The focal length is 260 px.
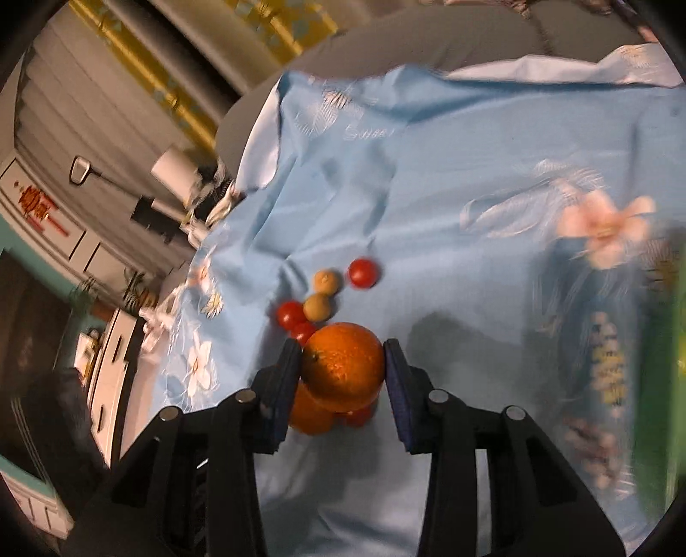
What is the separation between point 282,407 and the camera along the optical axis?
7.8 cm

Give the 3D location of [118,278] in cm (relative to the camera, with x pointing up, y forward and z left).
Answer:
(2.5, 170.1, 200.3)

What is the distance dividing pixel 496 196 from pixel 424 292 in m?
0.101

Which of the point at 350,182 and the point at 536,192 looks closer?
the point at 536,192

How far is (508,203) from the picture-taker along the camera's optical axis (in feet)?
0.550

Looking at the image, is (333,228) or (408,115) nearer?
(333,228)

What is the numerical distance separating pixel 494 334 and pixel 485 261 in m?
0.059

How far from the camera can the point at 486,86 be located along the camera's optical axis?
27.8cm

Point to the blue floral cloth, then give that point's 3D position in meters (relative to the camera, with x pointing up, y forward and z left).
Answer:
(450, 180), at (0.106, 0.247, -0.112)

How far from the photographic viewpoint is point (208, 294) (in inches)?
15.92

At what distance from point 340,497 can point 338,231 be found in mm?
243

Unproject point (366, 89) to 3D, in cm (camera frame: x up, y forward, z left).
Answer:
(29.4, 32.6, -3.4)

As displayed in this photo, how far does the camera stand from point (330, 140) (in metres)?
0.415

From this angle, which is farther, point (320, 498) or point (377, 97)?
point (377, 97)

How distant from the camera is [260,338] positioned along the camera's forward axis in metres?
0.242

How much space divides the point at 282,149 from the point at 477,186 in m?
0.402

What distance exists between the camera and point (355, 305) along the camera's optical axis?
241 mm

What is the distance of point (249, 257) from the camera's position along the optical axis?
349mm
